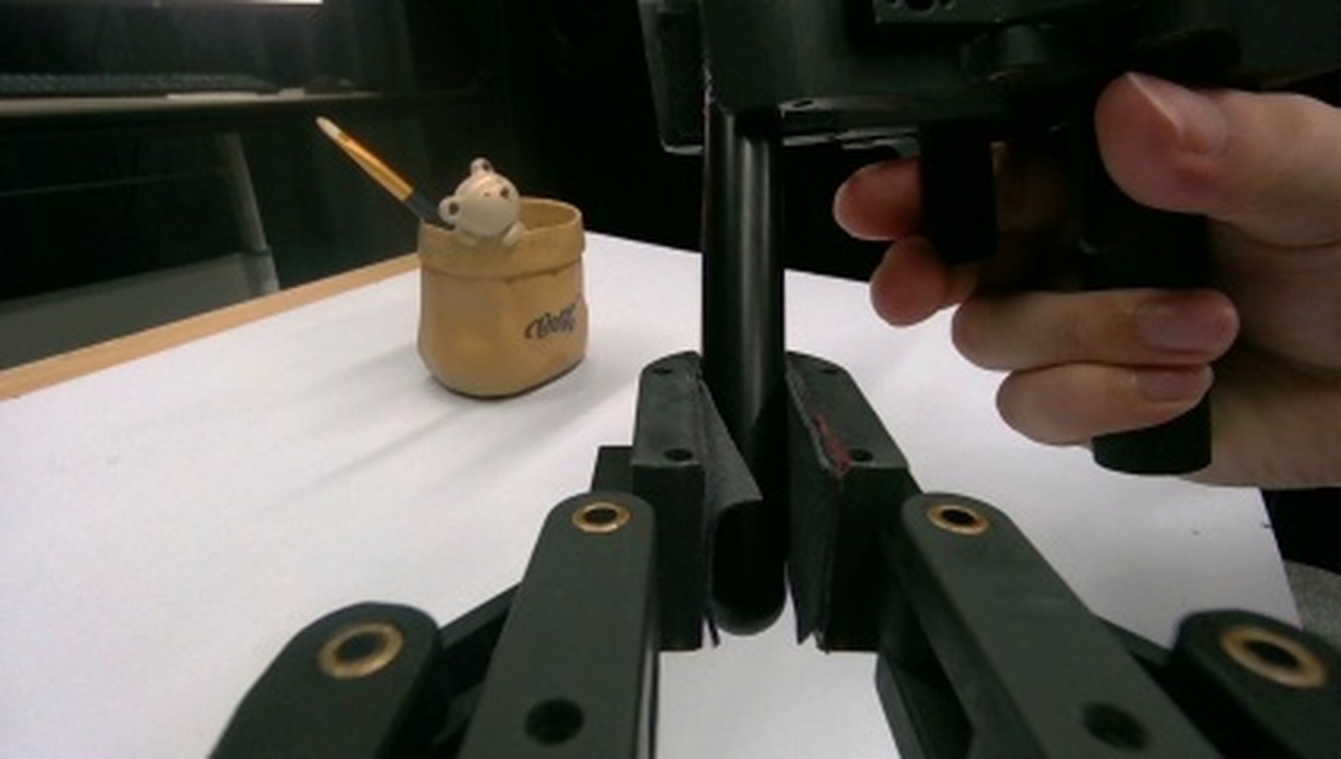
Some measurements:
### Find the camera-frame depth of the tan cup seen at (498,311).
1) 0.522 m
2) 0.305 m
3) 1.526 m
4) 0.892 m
2)

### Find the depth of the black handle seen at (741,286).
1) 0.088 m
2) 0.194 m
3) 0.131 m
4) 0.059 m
1)

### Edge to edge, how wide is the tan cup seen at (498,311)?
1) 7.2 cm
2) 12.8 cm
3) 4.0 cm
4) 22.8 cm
1)

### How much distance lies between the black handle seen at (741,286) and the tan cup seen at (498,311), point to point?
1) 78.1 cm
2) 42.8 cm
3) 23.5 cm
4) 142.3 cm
3)

